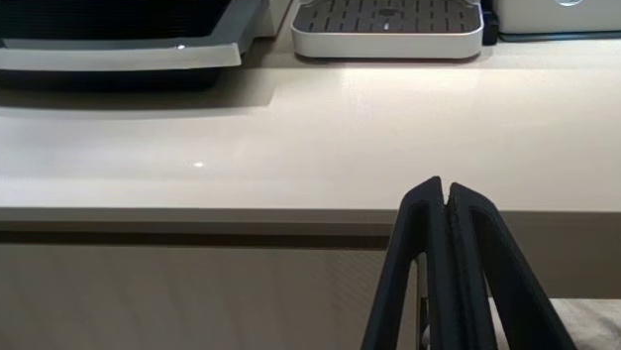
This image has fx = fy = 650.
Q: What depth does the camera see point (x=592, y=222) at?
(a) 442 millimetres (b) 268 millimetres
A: a
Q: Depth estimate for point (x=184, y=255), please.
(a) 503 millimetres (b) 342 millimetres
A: a
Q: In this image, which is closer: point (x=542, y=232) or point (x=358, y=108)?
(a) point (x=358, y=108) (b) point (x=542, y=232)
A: b
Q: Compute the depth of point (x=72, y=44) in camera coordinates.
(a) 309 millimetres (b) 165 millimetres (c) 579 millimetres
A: c
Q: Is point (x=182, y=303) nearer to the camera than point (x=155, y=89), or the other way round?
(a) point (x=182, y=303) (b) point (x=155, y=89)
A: a
